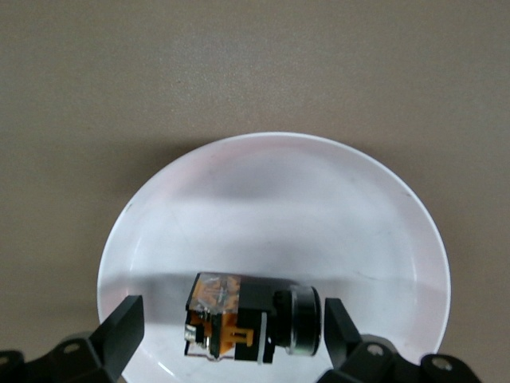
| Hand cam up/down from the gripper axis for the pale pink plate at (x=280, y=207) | Up. |
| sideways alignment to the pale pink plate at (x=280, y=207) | 0.024 meters to the right. |
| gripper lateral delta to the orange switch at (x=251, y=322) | 0.008 meters to the right. |
